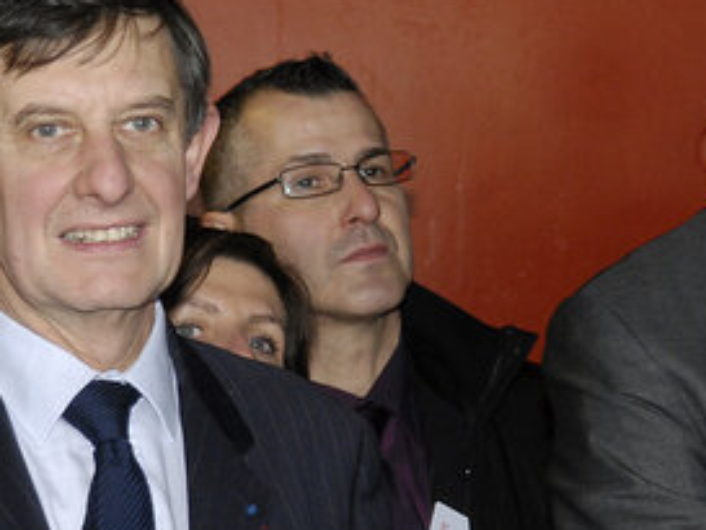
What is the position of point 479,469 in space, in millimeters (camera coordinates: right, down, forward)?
(184, 298, 2960)

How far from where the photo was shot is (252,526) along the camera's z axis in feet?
6.59

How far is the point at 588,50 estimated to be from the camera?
12.3 ft

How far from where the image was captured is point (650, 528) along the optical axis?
2.04m

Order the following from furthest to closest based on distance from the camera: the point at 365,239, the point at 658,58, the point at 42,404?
1. the point at 658,58
2. the point at 365,239
3. the point at 42,404

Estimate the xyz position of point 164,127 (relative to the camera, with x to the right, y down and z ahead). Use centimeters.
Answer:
(-19, -14, 209)

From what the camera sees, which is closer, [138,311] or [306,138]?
[138,311]

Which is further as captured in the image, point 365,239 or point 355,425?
point 365,239

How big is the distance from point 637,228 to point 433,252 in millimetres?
383

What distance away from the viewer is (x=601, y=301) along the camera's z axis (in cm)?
220

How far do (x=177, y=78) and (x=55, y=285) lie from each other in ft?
0.84

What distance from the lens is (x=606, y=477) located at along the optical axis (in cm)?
210

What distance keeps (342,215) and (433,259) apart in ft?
1.79

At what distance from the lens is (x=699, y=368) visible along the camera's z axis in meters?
2.11

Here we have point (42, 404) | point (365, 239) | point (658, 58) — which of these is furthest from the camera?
point (658, 58)

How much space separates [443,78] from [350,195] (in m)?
0.56

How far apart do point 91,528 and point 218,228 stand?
124cm

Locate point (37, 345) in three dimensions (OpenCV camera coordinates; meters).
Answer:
(-0.30, 0.08, 2.02)

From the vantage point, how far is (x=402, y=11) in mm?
3701

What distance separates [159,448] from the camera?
2.05 metres

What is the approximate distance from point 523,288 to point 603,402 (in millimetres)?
1602

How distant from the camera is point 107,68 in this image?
204 centimetres

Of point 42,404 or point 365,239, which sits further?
point 365,239
